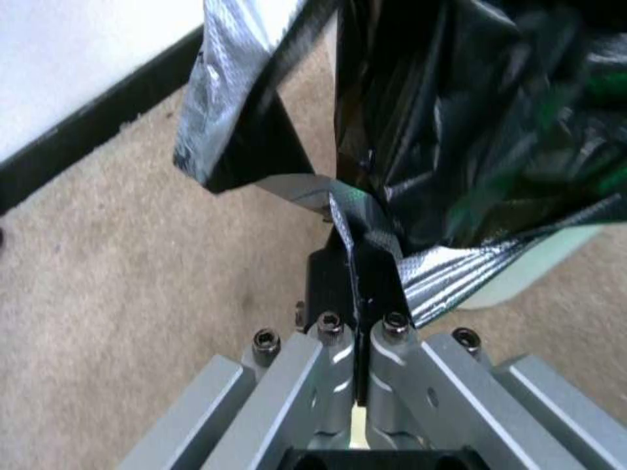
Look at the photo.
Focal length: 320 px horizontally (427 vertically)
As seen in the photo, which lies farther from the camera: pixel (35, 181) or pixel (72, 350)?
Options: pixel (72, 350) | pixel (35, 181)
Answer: pixel (35, 181)
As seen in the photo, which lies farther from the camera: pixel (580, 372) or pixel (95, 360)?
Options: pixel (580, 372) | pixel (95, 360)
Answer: pixel (95, 360)
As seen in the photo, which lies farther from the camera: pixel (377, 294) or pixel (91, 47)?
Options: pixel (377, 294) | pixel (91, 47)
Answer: pixel (91, 47)
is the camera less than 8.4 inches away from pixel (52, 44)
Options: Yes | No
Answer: No
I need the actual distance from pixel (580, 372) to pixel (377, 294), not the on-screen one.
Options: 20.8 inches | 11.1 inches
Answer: 11.1 inches
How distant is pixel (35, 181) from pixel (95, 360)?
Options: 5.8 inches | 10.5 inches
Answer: 10.5 inches
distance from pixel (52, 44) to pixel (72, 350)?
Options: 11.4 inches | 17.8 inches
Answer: 11.4 inches
